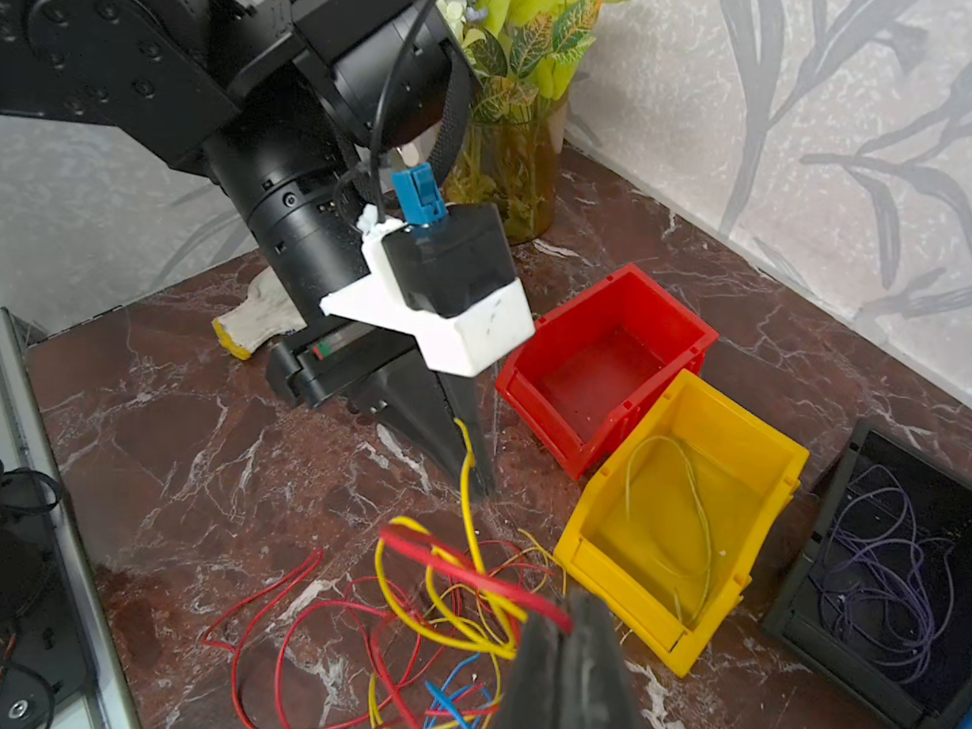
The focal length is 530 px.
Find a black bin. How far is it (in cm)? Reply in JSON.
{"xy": [922, 702], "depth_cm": 36.7}
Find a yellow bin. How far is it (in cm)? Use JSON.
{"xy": [685, 498], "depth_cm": 48.0}
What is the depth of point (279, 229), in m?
0.232
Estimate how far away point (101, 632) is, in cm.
38.7
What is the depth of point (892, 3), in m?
0.500
